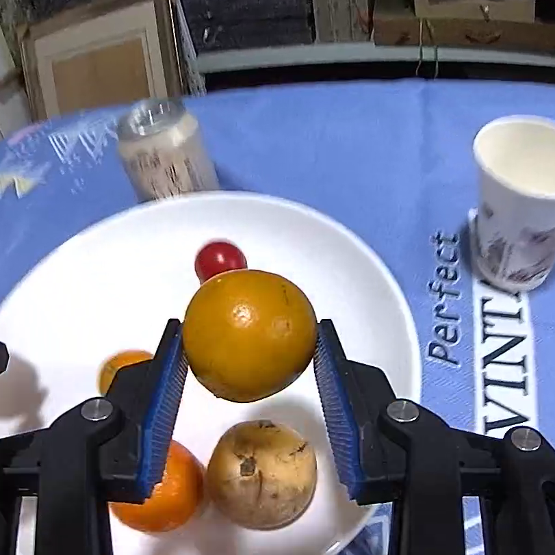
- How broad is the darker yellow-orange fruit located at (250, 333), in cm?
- Around 3.5 centimeters across.
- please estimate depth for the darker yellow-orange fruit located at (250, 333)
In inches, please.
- That's 4.0 inches.
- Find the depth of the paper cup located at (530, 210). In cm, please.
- Somewhere near 17.0 centimeters.
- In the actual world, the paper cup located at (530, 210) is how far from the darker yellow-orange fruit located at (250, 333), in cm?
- I get 15.4 centimeters.
